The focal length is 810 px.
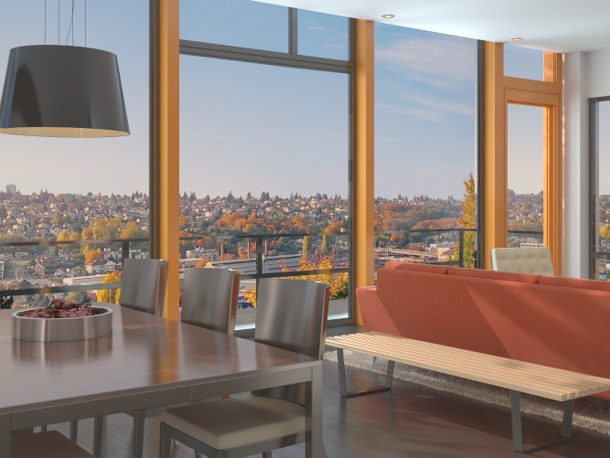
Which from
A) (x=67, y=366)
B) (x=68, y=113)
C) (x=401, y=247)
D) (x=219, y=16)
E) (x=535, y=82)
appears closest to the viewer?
(x=67, y=366)

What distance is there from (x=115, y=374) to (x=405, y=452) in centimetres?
194

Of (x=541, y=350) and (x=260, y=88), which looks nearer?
(x=541, y=350)

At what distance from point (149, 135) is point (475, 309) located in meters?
3.40

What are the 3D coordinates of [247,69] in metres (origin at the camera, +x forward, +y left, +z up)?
(7.68, 0.55, 1.52)

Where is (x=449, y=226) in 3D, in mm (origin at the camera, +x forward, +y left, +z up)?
(9290, -1664, 32)

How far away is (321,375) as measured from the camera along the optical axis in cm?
303

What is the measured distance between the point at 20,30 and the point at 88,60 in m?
3.45

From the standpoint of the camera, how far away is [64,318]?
3.46m

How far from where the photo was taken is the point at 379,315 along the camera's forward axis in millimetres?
6018

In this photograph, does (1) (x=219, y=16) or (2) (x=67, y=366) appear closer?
(2) (x=67, y=366)

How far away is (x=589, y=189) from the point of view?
10.1 m

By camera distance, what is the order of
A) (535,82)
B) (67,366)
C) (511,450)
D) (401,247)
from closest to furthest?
(67,366), (511,450), (401,247), (535,82)

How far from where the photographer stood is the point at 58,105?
3.34 m

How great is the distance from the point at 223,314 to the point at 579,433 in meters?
2.13

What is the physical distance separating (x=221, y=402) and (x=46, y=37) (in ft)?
14.2

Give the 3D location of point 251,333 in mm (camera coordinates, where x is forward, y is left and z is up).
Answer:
(7757, 509, -987)

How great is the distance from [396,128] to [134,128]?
302 cm

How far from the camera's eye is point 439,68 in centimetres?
913

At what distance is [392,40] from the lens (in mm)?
8712

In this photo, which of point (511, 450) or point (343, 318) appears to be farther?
point (343, 318)

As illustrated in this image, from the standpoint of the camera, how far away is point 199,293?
406cm

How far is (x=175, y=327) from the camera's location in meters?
3.80
